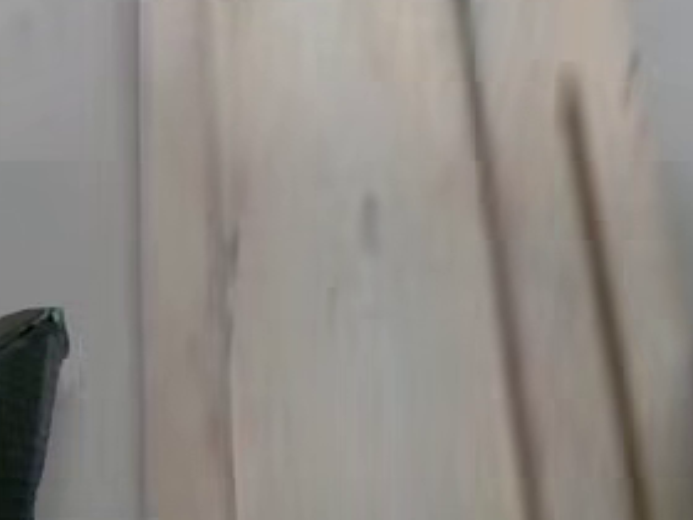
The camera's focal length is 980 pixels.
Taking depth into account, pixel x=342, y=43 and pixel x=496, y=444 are 55 millimeters apart.
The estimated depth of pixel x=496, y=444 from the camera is 109 millimeters.
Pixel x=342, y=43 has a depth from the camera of 128 millimeters.
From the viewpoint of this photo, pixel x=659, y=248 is 117 millimeters away.
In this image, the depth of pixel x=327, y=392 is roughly 112 millimeters.
